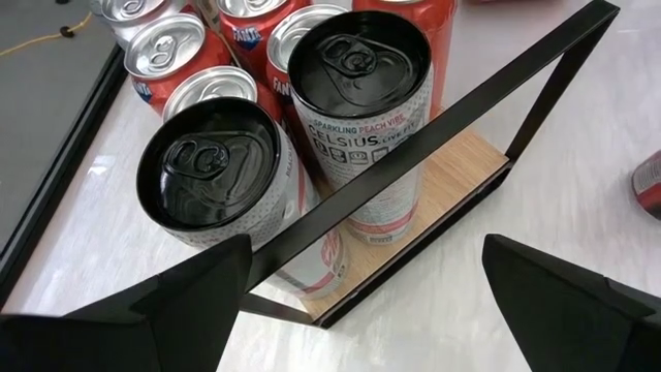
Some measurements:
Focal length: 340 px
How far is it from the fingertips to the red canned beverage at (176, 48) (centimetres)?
17.6
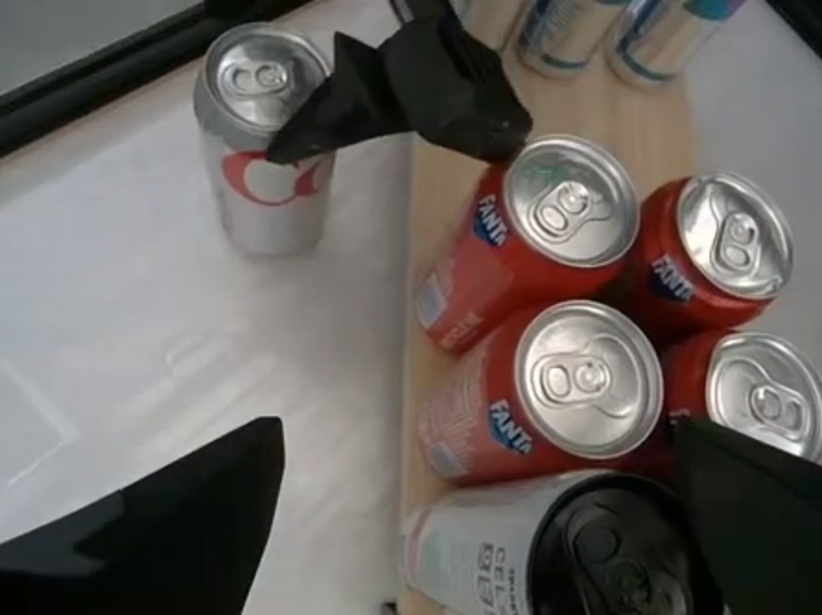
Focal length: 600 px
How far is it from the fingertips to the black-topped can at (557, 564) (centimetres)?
5.8
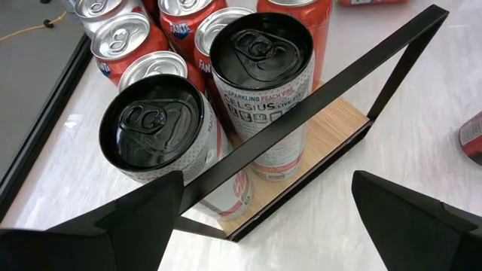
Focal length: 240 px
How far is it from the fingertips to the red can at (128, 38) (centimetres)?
17.6
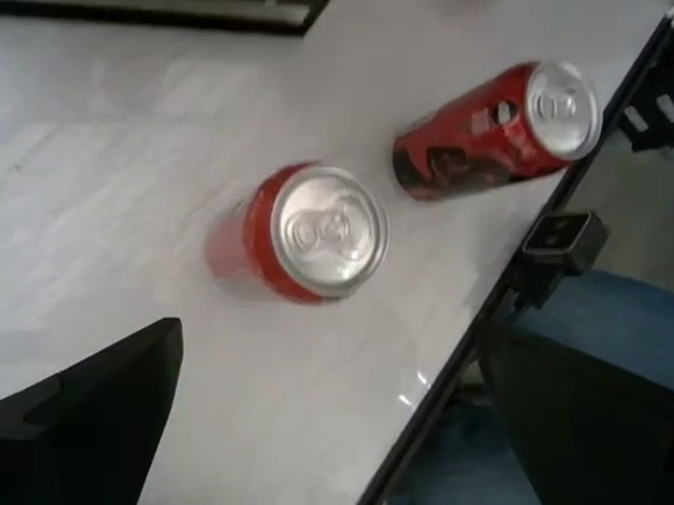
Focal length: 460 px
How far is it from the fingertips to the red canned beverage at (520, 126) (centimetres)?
18.5
